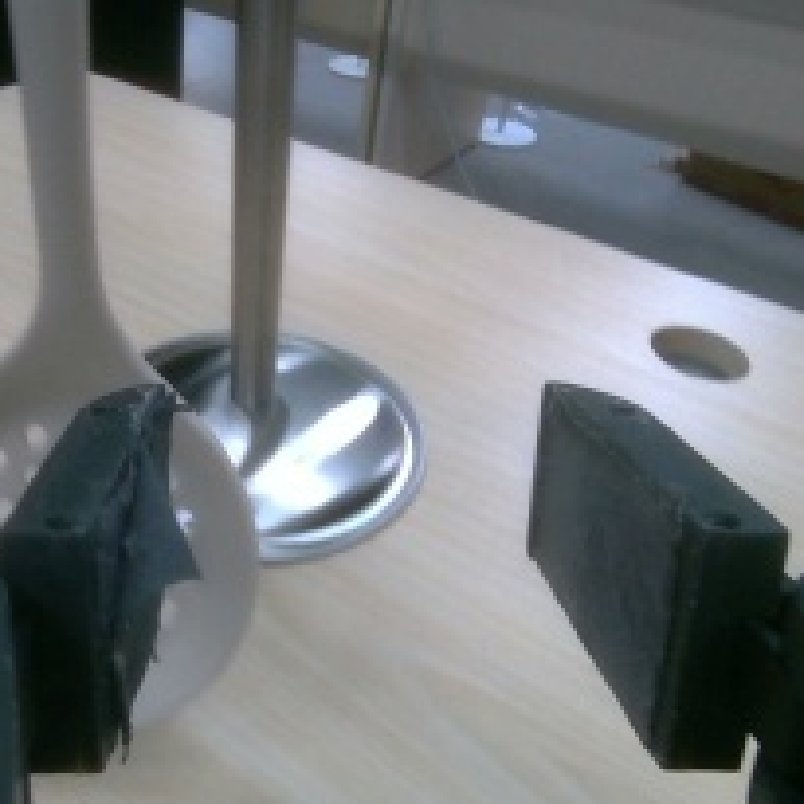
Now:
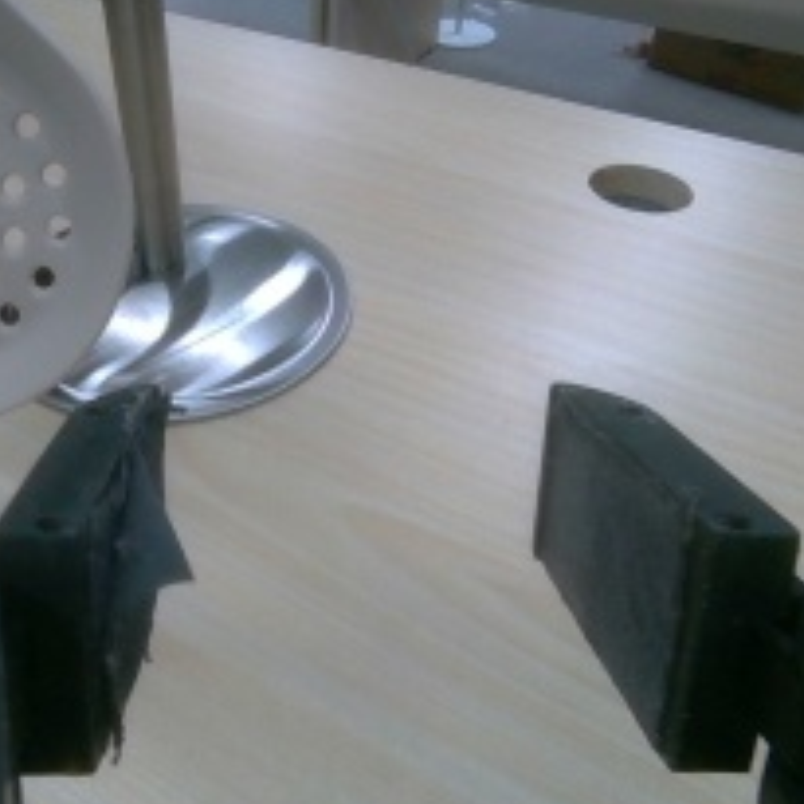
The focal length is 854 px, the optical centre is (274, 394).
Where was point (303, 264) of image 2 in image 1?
[374, 399]
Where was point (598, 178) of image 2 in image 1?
[659, 339]
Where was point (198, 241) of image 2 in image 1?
[278, 363]
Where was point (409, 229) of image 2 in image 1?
[479, 377]
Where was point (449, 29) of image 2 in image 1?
[491, 127]
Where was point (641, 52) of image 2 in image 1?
[676, 167]
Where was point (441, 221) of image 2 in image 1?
[509, 371]
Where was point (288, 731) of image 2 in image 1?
out of view
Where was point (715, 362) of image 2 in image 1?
hidden
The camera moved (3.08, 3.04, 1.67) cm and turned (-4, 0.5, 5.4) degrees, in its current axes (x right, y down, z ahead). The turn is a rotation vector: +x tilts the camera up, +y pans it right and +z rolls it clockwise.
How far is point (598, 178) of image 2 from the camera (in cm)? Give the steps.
In image 1: (659, 339)
Lens distortion: small
With the camera's turn undone = (659, 339) rotated by (4, -0.5, -5.4) degrees = (644, 243)
Shift in y = 243 - 178 = 65 px
Pixels from centre = 243 - 394 = -151 px
Depth = (focal length * move down - pixels from centre * move ahead) / shift = (854 * 3.04 - (-151) * 1.67) / 65 = (2596.16 - (-252.17)) / 65 = 2848.33 / 65 = 43.8 cm
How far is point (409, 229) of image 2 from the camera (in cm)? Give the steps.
In image 1: (479, 377)
Lens distortion: small
With the camera's turn undone = (479, 377) rotated by (4, -0.5, -5.4) degrees = (467, 298)
Shift in y = 298 - 229 = 69 px
Pixels from centre = 298 - 394 = -96 px
Depth = (focal length * move down - pixels from centre * move ahead) / shift = (854 * 3.04 - (-96) * 1.67) / 69 = (2596.16 - (-160.32)) / 69 = 2756.48 / 69 = 39.9 cm
